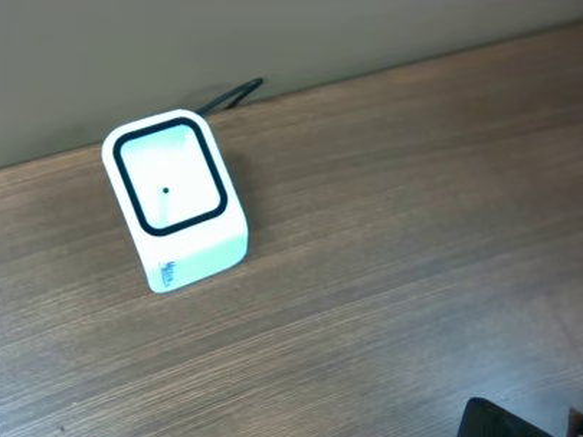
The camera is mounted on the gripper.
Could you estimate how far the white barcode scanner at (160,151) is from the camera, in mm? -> I'd say 366 mm.
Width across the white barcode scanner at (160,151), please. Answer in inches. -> My estimate is 3.5 in.
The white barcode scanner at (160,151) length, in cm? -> around 13.9 cm
